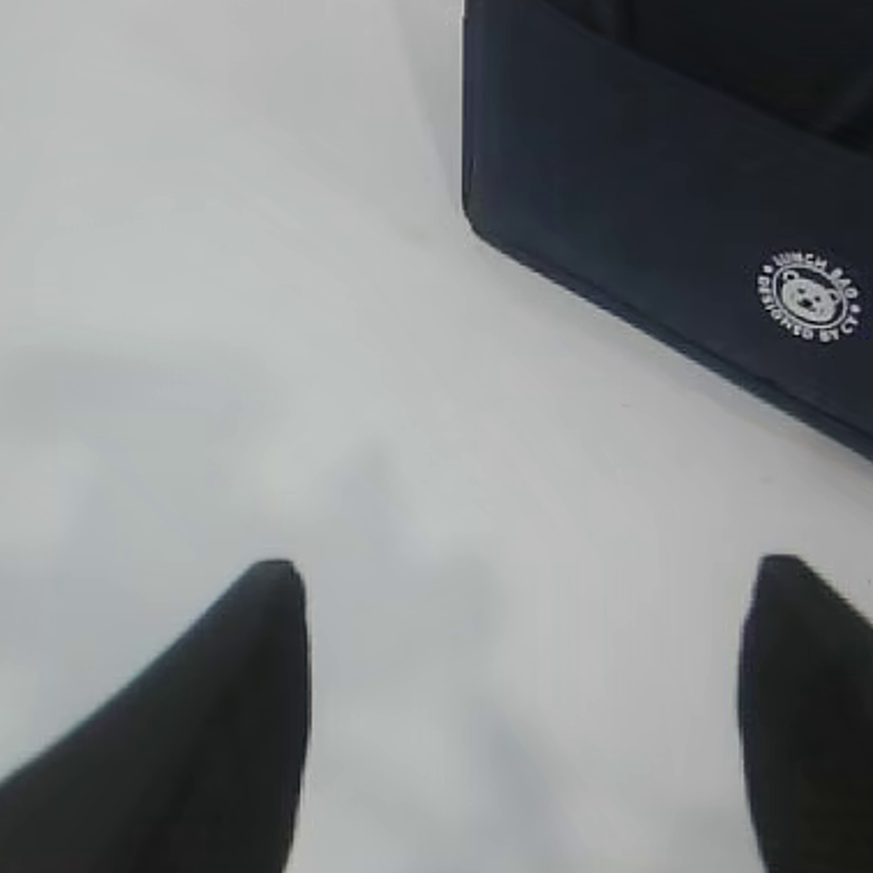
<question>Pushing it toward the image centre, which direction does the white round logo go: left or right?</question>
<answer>left</answer>
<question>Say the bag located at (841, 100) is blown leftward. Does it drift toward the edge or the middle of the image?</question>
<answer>the middle</answer>
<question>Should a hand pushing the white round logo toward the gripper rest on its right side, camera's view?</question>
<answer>yes</answer>
